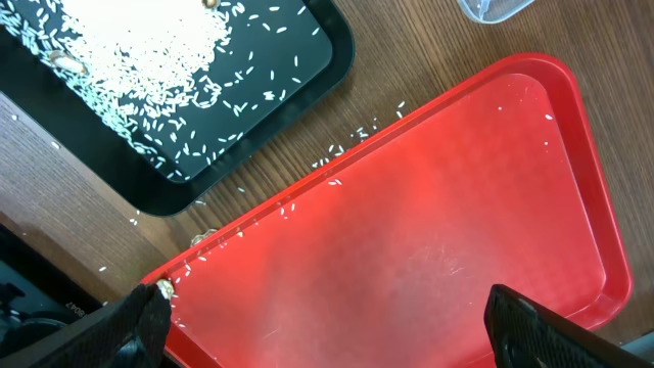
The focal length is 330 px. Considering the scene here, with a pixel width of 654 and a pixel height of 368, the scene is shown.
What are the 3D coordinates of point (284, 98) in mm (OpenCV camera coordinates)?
(-32, -64, 246)

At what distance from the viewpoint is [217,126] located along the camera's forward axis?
250 millimetres

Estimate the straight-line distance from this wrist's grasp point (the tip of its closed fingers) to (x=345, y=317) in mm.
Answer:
249

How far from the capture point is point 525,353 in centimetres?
7.8

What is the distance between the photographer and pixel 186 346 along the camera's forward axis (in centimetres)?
31.5

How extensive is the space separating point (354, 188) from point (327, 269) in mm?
82

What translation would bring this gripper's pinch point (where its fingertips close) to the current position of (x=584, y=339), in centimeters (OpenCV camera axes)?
(5.0, -0.4, -3.3)

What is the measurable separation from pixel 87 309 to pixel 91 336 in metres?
0.274

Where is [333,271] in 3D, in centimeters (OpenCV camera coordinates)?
(0.6, 7.9, 30.4)

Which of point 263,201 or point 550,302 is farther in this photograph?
point 550,302

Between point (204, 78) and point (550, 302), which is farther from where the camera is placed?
point (550, 302)

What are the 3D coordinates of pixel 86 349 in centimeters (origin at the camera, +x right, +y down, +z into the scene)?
(-4.8, 3.3, 6.5)

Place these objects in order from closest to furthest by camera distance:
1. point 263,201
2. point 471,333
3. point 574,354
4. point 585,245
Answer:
point 574,354
point 263,201
point 585,245
point 471,333

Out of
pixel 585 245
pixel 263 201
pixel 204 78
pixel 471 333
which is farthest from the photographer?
pixel 471 333

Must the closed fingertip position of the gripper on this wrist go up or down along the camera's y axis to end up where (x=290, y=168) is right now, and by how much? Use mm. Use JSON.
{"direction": "up", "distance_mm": 47}

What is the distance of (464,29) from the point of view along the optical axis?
0.239 metres

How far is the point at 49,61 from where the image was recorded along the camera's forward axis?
22.5 cm

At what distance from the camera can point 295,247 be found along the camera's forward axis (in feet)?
0.959

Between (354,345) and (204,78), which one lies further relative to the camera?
(354,345)

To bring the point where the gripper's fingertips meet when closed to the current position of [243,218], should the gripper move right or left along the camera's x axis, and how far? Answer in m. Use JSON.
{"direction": "left", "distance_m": 0.068}

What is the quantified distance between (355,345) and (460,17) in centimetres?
30.9

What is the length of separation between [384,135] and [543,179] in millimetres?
149

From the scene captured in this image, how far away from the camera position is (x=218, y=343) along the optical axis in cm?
32.6

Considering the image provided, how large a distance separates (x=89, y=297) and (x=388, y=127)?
0.954ft

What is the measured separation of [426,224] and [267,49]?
19.3 centimetres

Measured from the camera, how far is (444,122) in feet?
0.853

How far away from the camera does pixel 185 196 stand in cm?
25.4
